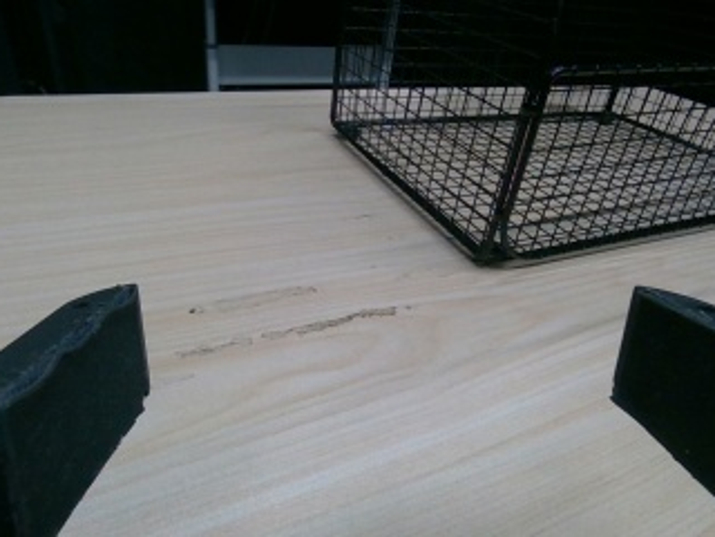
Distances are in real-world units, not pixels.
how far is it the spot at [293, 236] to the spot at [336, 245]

2.4 centimetres

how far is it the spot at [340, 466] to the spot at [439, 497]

3.0 centimetres

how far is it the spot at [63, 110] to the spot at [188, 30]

153.7 centimetres

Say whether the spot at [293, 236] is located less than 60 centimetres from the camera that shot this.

Yep

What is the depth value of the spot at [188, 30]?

168.9 centimetres

